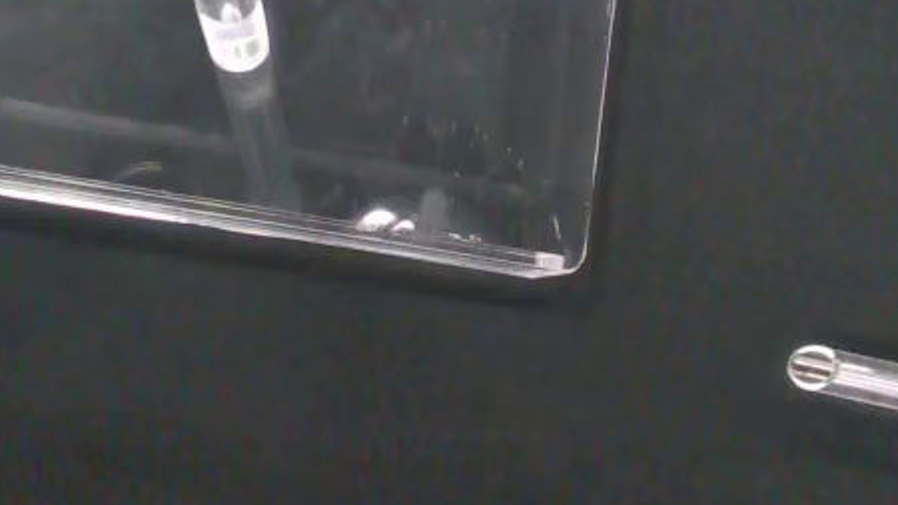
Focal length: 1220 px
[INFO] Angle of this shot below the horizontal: 74 deg
